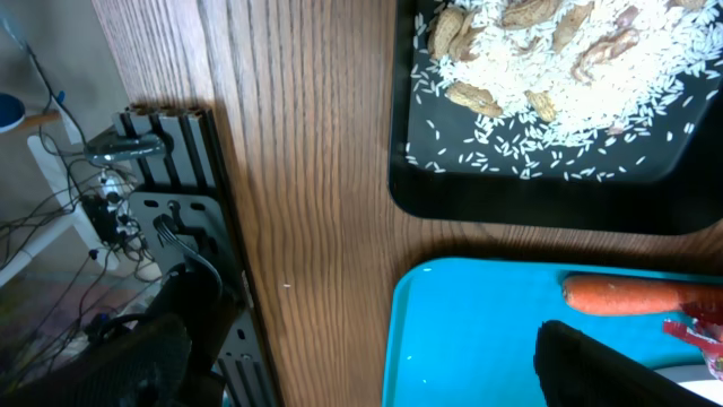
Which direction and how far sideways to align the fingertips with the teal tray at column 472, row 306 (mm)? Answer in JSON. Use signs: + is right.
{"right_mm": 96}

Work out how far the teal tray is from the camera's viewpoint. Report lengths in mm. Answer in JSON.
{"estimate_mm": 317}

